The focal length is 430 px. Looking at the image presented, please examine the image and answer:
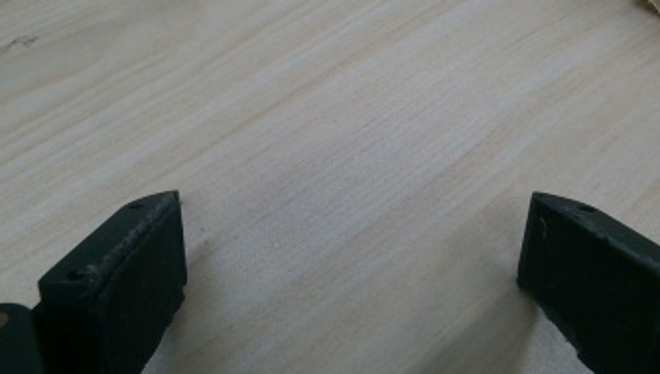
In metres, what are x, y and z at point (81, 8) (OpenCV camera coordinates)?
(-0.087, -0.063, 0.147)

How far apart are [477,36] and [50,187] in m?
0.140

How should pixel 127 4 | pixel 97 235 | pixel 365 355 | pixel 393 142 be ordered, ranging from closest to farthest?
pixel 97 235 < pixel 365 355 < pixel 393 142 < pixel 127 4

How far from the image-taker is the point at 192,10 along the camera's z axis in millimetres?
147

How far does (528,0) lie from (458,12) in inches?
1.07

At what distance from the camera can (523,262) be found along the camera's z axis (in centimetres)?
10.1

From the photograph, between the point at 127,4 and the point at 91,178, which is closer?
the point at 91,178

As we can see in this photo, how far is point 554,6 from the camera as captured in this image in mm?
153

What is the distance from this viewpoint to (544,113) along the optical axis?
0.131 metres

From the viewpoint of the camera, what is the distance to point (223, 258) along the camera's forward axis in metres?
0.107

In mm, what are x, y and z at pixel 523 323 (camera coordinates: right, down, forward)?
(45, 32, 102)

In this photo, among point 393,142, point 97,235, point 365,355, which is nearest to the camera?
point 97,235

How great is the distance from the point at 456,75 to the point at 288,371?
10.0 centimetres

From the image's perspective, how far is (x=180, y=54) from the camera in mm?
138

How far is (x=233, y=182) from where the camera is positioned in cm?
11.7

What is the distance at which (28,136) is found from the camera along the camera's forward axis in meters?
0.122

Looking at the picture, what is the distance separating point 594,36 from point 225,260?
0.462 ft

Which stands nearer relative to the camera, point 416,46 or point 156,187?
point 156,187

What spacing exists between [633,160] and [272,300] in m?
0.108

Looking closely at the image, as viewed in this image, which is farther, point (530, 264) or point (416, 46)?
point (416, 46)

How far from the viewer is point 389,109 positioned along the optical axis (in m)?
0.130

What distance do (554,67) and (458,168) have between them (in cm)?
5.3

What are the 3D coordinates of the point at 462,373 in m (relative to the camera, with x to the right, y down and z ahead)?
(0.030, 0.042, 0.096)
